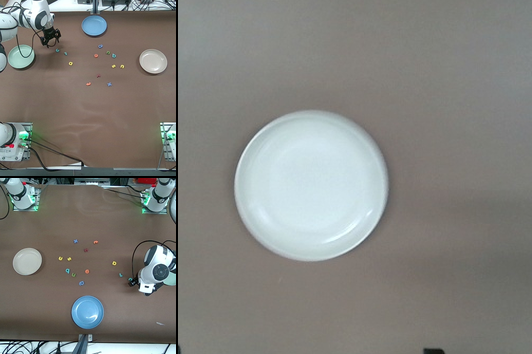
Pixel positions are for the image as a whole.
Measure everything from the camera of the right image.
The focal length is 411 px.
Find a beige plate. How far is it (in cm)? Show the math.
Position in the image: (310, 185)
Endpoints: (234, 185), (388, 185)
Size in pixels = 388 − 234 = 154 px
Physical size ≈ 20.4 cm
Distance from the camera = focal length × physical size / size in pixels = 411 × 20.4 / 154 = 54.4 cm
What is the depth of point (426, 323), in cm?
61.6
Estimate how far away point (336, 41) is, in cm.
51.2
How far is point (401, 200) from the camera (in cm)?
56.5
